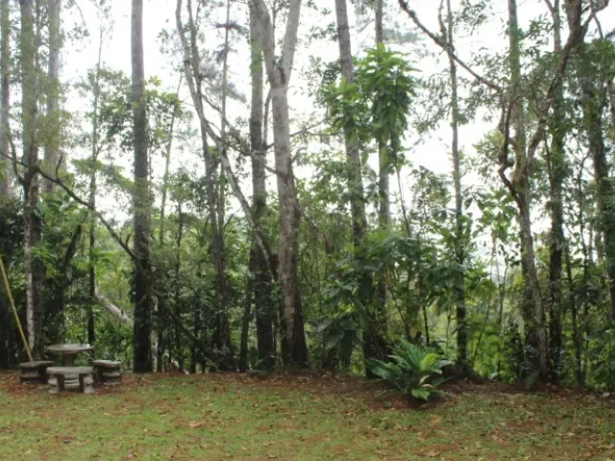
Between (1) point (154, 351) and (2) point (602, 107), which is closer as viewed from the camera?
(2) point (602, 107)

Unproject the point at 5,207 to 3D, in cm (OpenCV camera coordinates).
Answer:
(-513, -38, 1070)

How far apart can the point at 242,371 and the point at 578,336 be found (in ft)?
18.2

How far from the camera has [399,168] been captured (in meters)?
9.15

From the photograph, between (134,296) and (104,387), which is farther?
(134,296)

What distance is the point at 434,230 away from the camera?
915 centimetres

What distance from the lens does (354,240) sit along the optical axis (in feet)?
31.8

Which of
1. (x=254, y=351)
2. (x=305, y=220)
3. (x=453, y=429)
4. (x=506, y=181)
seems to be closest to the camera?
(x=453, y=429)

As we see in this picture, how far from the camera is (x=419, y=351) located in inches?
319

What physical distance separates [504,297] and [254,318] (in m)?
4.28

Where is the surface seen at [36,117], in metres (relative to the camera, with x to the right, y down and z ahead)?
(-4.32, -1.80, 10.02)

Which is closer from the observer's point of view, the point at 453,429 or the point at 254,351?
the point at 453,429

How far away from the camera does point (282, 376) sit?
9777 millimetres

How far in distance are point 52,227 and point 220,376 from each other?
13.8ft

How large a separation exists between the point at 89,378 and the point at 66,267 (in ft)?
9.67

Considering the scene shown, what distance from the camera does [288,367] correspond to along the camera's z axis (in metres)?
9.96

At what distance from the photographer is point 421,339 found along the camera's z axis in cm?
925

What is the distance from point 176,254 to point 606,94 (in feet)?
24.1

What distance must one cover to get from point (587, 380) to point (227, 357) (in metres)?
5.86

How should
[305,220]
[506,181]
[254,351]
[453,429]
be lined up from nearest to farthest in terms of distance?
1. [453,429]
2. [506,181]
3. [305,220]
4. [254,351]

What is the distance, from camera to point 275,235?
36.1ft

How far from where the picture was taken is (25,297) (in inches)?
431

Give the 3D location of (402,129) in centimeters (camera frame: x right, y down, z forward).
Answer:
(136, -146, 902)
